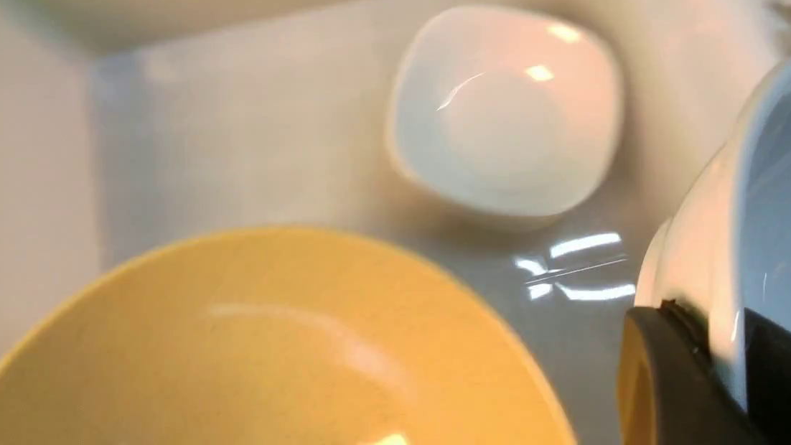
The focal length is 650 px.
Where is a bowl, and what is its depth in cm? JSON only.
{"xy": [269, 334], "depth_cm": 30.4}
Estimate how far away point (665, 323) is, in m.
0.107
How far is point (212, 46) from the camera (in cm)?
46.4
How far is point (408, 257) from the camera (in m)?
0.274
